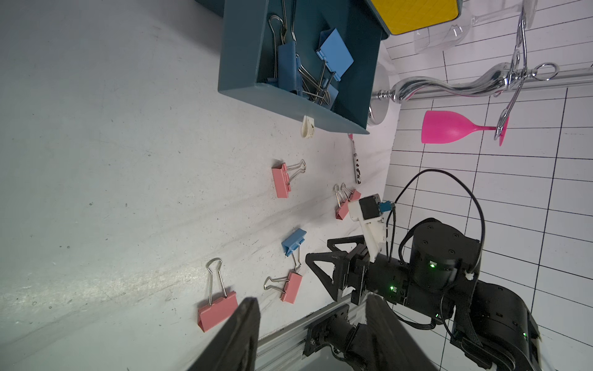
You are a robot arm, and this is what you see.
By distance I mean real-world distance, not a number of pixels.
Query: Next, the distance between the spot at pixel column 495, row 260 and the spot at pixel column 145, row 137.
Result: ~87 centimetres
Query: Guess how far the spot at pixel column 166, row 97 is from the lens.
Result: ~22 centimetres
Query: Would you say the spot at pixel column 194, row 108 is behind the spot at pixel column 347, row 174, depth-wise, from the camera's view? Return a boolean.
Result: false
